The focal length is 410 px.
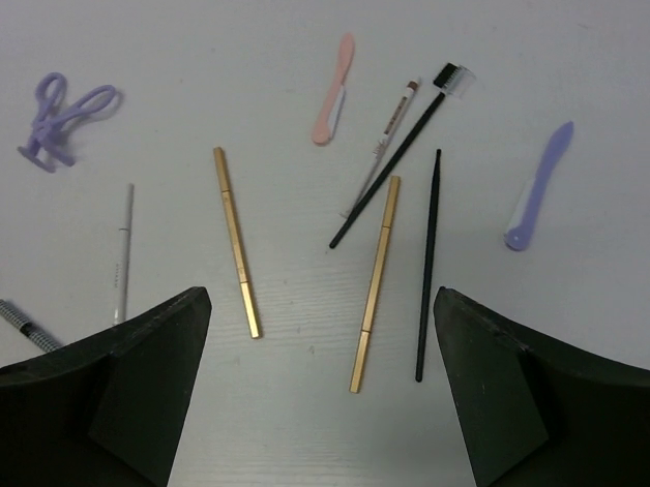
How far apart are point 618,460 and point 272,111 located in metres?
0.31

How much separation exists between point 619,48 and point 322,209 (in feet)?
0.83

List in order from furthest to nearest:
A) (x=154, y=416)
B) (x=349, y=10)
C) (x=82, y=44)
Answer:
(x=82, y=44) > (x=349, y=10) > (x=154, y=416)

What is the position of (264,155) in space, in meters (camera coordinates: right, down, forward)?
(-0.047, -0.069, 0.317)

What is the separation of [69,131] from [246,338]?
243 mm

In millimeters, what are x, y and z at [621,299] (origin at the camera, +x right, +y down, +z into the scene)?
(187, 35, 258)

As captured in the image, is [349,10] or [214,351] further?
[349,10]

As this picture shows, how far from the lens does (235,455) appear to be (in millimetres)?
263

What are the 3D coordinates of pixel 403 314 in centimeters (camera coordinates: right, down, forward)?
(5.2, 4.8, 27.3)

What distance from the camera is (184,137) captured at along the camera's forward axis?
0.33 meters

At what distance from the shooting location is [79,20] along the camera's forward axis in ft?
1.25

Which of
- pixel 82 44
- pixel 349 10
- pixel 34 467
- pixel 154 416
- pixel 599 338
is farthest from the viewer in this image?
pixel 82 44

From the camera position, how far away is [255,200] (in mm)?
309

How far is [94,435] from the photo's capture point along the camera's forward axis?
76mm

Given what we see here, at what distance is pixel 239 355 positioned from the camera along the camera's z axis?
28.0cm

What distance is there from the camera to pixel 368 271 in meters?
0.28

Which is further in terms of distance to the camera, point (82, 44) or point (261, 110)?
point (82, 44)

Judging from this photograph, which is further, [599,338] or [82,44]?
[82,44]

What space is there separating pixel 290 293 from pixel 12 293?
0.22 meters

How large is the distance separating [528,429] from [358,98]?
0.928ft

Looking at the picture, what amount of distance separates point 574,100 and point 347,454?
0.29 m

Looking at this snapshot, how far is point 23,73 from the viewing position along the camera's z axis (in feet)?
1.22

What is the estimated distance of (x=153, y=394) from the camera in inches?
4.00
